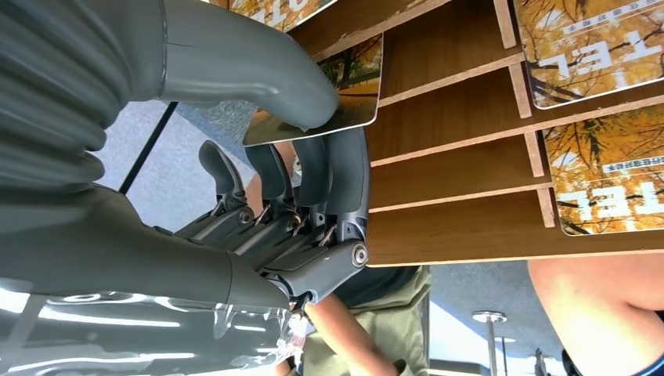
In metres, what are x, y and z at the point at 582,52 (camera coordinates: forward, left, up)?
(0.090, -0.068, 0.038)

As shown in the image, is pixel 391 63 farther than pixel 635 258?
No

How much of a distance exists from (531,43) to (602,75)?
2.1 cm

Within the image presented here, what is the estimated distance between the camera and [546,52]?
9.5 cm

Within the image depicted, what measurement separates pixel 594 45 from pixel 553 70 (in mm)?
10

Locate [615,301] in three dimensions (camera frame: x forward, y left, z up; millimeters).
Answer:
(328, -280, -107)

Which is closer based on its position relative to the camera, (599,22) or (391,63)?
(599,22)

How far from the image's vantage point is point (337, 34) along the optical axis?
0.395 ft

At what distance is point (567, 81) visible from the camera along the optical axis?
0.091 meters

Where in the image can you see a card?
(359, 94)

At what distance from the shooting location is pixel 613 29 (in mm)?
87

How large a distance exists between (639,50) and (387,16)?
0.221ft

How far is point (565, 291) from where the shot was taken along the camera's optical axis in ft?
1.135

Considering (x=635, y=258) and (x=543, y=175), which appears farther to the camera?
(x=635, y=258)

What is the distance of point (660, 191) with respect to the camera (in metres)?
0.103

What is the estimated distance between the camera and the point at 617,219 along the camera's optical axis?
10.7 centimetres

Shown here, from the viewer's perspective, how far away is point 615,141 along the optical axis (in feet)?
0.367

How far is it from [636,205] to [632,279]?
0.996 feet
